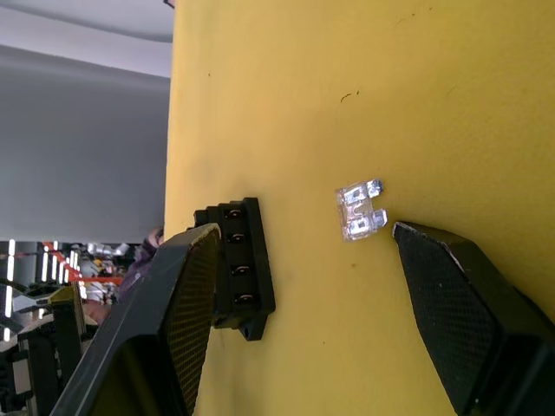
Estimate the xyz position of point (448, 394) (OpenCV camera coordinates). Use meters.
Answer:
(0.037, 0.042, 0.074)

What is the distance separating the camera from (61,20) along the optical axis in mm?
980

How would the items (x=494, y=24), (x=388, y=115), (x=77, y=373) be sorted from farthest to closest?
(x=388, y=115)
(x=494, y=24)
(x=77, y=373)

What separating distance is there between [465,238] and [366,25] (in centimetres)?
8.1

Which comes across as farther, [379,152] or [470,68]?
[379,152]

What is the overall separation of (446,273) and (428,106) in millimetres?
47

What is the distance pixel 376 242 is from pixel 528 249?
44 millimetres

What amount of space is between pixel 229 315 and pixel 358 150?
0.097m

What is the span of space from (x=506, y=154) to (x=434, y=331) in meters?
0.044

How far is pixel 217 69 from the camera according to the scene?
0.287 meters

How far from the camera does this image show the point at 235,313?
160mm

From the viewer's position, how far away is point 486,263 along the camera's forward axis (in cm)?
7.1

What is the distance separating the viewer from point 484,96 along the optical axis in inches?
3.15

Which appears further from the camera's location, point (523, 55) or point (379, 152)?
point (379, 152)

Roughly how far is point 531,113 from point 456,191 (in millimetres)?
23

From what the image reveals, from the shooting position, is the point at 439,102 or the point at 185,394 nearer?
the point at 185,394

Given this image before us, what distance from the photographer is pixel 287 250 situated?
16.2cm

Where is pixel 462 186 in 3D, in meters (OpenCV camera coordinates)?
(0.045, -0.005, 0.084)

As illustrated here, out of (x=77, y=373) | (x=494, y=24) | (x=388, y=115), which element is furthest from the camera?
(x=388, y=115)

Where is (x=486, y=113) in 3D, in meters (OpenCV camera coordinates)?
(0.049, -0.022, 0.079)

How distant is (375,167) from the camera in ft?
0.364

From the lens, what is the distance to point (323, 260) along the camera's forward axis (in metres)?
0.133

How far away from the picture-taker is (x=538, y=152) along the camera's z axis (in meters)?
0.070
